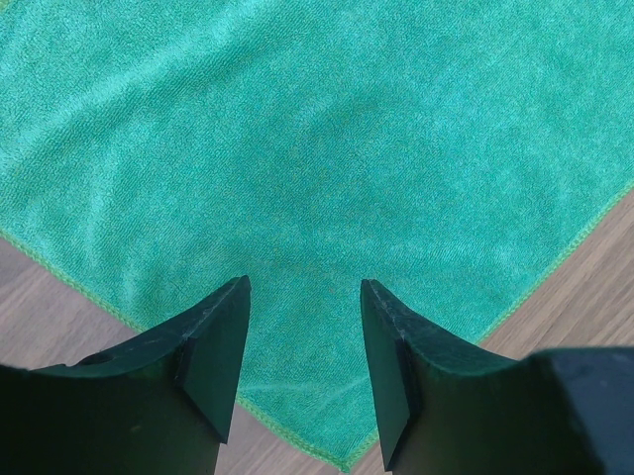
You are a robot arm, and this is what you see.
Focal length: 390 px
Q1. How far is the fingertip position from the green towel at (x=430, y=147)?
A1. 10.6 centimetres

